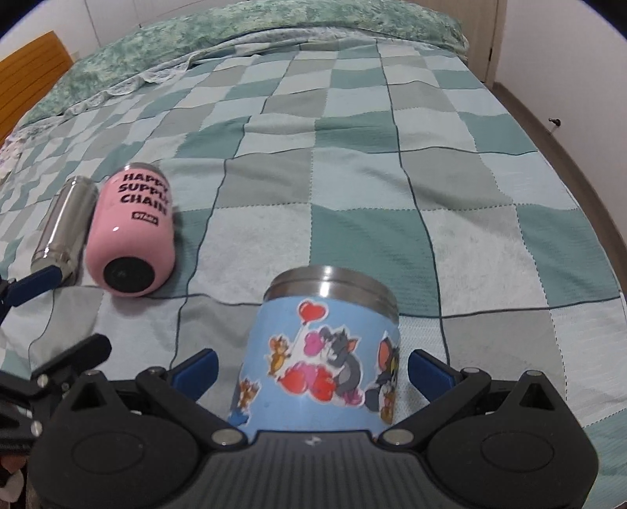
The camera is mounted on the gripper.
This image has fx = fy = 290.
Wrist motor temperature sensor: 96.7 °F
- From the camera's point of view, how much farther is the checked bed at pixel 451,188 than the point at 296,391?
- About 14.0 cm
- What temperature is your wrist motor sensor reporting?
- 96.7 °F
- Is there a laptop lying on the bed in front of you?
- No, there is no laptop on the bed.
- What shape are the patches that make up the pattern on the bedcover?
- The patches are roughly square.
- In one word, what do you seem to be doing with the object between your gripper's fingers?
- Grasping
